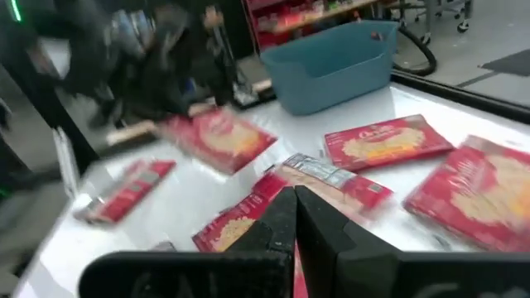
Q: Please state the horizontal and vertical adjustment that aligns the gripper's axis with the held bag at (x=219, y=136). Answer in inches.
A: Left: 2.6 in, then down: 1.7 in.
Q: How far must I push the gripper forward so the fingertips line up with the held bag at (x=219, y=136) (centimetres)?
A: About 21.1 cm.
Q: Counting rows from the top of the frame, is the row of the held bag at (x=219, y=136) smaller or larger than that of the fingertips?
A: Smaller.
